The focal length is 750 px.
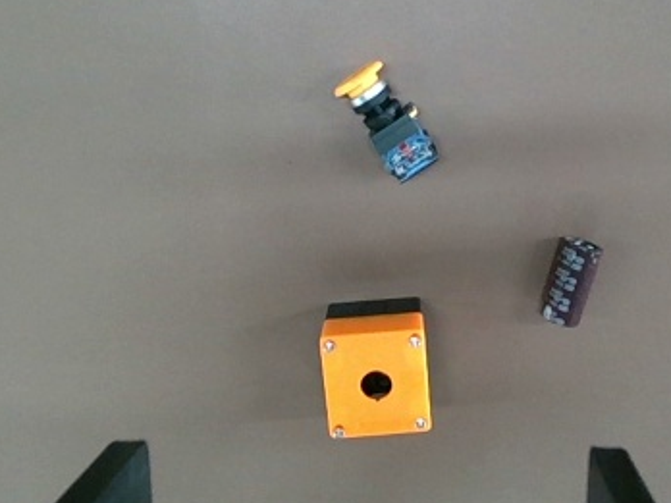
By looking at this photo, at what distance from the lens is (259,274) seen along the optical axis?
57.1cm

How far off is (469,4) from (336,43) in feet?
0.31

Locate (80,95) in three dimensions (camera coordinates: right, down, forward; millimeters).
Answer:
(-178, -110, 539)

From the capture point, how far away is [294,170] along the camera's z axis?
0.54m

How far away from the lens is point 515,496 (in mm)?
615

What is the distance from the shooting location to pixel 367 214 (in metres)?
0.55

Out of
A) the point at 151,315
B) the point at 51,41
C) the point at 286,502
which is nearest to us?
the point at 51,41

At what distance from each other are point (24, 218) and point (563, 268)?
1.298 ft

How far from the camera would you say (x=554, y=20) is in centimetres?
49.3

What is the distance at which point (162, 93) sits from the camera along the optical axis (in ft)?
1.75

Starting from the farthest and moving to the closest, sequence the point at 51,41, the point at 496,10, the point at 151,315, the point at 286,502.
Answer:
the point at 286,502, the point at 151,315, the point at 51,41, the point at 496,10

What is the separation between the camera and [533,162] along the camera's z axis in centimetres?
52.7

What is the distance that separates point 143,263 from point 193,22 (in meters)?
0.18

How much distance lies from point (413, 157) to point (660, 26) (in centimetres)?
19.6

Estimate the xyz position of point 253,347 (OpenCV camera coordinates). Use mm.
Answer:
(-61, 73, 590)

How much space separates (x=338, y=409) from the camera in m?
0.53

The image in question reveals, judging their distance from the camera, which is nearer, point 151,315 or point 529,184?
point 529,184

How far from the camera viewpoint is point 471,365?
581 millimetres

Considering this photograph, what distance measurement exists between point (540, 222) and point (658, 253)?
0.309 ft

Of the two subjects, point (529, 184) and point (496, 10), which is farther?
point (529, 184)

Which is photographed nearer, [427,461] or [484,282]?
[484,282]

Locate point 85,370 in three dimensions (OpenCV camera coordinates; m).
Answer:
(-0.190, 0.091, 0.608)

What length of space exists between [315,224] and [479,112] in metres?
0.14
